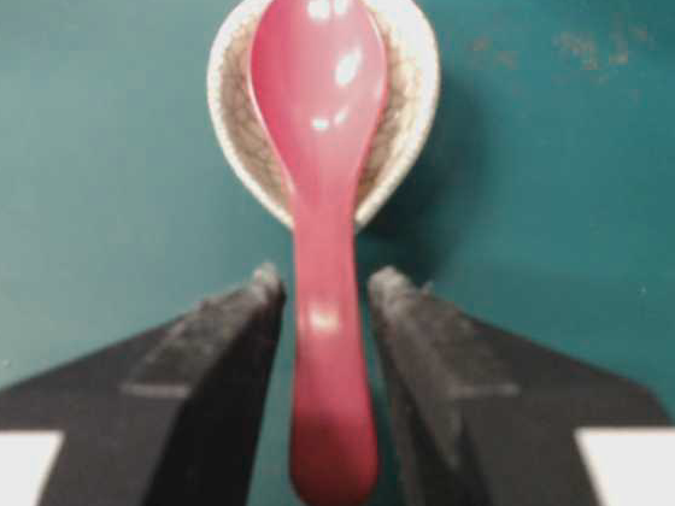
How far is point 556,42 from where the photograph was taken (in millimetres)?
259

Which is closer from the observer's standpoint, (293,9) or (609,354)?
(609,354)

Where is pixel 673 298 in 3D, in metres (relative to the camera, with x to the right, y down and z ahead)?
(0.090, 0.012, 0.211)

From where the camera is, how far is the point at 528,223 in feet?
0.740

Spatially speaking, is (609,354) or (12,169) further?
(12,169)

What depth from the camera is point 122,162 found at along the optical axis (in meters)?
0.248

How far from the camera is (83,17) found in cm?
28.2

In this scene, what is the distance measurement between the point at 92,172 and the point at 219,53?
57 millimetres

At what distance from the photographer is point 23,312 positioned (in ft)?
0.733

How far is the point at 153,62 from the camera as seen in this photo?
0.268 meters

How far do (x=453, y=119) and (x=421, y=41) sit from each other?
0.108ft

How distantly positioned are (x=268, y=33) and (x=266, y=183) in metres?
0.047

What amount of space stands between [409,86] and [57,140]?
0.383ft

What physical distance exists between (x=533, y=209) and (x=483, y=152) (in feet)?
0.080

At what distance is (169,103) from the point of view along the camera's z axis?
259mm

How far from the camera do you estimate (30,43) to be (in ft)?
0.911

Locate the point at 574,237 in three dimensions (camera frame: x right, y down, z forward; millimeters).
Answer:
(67, -4, 222)

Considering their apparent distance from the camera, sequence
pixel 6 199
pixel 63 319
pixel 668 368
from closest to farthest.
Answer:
pixel 668 368, pixel 63 319, pixel 6 199

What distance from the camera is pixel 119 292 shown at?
22.5 cm

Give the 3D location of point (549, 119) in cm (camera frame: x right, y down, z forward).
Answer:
(6.6, -4.1, 24.3)

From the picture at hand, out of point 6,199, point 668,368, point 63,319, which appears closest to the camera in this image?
point 668,368

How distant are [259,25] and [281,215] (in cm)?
6.3
